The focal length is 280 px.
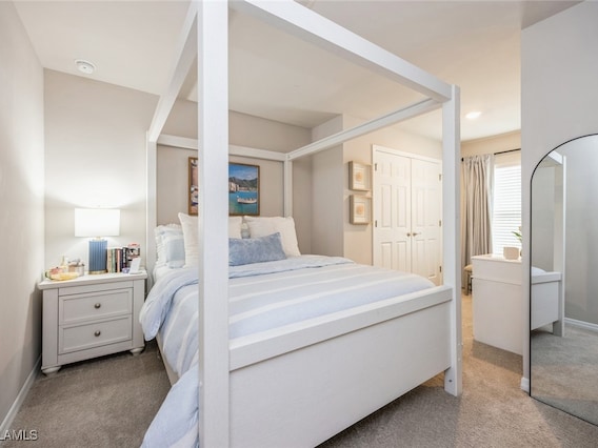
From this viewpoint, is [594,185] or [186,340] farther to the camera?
[594,185]

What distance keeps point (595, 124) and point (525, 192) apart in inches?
20.1

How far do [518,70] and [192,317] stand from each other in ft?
10.8

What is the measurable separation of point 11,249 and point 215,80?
173 centimetres

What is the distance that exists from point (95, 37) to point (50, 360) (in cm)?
239

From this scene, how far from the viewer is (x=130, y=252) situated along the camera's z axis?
8.60 ft

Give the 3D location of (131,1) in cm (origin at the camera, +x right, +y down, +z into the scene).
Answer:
(-102, -136, 172)

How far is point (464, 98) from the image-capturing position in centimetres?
308

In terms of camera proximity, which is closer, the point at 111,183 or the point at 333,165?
the point at 111,183

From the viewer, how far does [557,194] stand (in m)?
1.84

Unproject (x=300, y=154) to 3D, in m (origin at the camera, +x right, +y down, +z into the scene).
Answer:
(0.02, -0.84, 3.36)

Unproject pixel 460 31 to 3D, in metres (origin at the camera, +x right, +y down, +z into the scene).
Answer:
(1.16, -1.38, 2.00)

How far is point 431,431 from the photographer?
1.49 meters

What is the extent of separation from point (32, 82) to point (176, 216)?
4.96ft

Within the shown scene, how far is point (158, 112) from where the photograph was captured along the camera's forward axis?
2100 mm

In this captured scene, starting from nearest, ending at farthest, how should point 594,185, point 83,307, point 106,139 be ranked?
point 594,185
point 83,307
point 106,139

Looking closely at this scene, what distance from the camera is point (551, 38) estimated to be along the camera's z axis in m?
1.82

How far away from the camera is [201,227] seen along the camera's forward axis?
0.94 metres

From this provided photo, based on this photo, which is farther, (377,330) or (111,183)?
(111,183)

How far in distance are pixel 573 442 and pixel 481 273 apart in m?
1.48

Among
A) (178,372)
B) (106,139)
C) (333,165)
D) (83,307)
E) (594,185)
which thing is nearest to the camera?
(178,372)

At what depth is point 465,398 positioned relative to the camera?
5.85ft

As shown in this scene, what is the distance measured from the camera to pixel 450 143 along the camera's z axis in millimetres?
1779
